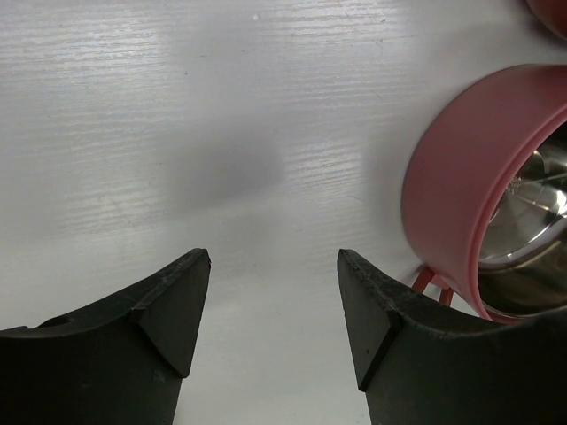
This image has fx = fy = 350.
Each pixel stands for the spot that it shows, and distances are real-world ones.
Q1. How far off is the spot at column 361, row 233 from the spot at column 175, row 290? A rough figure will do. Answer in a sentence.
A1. Between the spot at column 175, row 290 and the spot at column 361, row 233, the distance is 6 in.

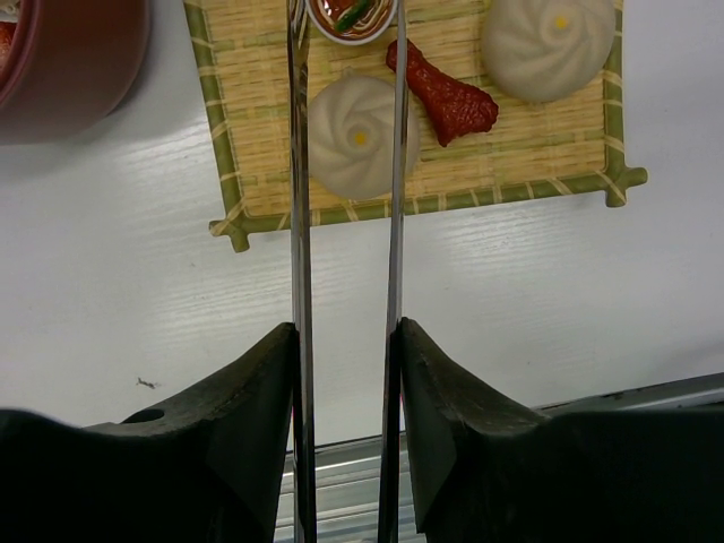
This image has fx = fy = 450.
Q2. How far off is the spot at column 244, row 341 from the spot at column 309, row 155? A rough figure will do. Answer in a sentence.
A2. Between the spot at column 309, row 155 and the spot at column 244, row 341, the distance is 5 in.

